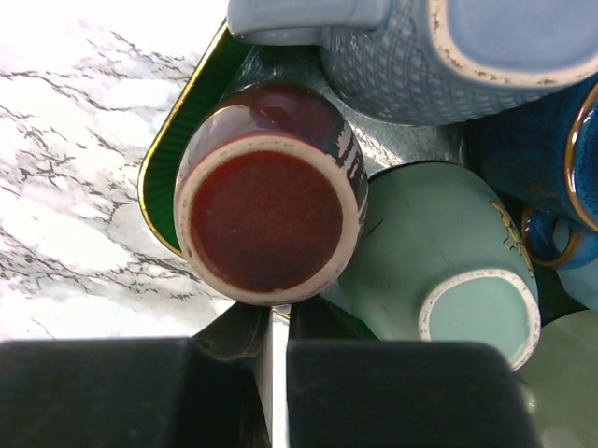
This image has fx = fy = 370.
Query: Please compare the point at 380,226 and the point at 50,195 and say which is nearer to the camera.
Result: The point at 380,226 is the nearer one.
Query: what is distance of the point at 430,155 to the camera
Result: Somewhere near 6.6 inches.
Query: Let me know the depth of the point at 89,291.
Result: Depth: 7.4 inches.
